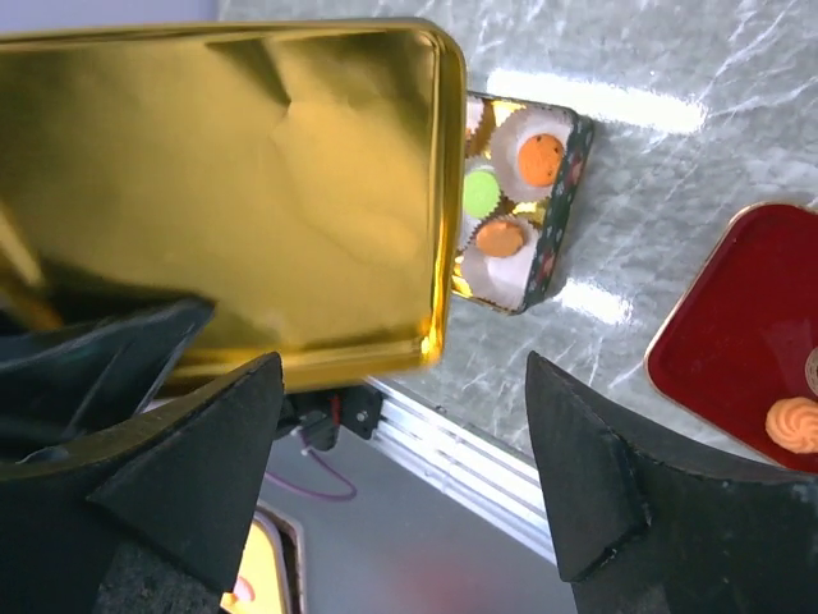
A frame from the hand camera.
finger-to-lid @ (262, 169) gap ... 0.093 m
the orange swirl cookie @ (794, 416) from gripper fingertips ... 0.350 m
